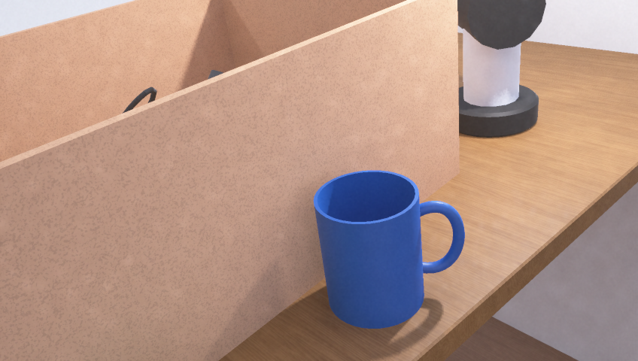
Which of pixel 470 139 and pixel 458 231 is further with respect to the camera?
pixel 470 139

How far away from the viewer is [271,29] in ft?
2.615

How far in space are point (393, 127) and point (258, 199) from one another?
0.177 metres

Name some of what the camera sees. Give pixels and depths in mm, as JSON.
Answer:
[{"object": "mug", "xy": [378, 250], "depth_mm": 438}]

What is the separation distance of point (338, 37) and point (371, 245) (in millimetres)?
175

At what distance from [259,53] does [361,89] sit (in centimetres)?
36.3

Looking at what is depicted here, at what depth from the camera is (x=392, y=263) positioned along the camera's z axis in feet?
1.466

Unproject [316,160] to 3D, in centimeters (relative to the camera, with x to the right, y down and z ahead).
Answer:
(-0.2, -1.7, 49.4)

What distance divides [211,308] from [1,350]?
152 mm

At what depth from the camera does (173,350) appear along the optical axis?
429mm

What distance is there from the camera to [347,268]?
0.453 metres

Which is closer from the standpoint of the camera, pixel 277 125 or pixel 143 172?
pixel 143 172

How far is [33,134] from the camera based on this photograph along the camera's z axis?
69.6 centimetres

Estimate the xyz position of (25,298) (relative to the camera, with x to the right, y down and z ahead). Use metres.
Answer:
(-0.173, 0.069, 0.336)

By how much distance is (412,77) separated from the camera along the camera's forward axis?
1.864ft

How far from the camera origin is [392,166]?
58.1 cm

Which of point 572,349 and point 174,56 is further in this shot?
point 572,349

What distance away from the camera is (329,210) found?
0.499m
